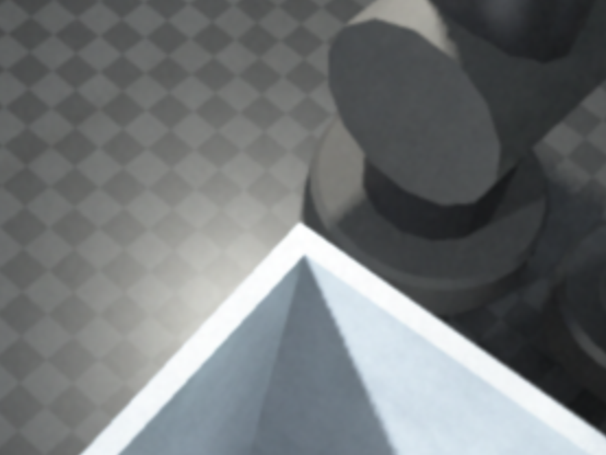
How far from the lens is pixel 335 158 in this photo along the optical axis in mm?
782

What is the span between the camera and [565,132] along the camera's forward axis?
0.860 metres

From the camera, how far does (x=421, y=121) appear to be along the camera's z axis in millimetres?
663

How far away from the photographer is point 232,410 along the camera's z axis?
58.5 cm

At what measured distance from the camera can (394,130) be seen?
68.1cm

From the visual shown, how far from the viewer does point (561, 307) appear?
2.471 feet

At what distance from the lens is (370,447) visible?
59.4 centimetres

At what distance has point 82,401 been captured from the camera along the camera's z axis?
0.717 metres
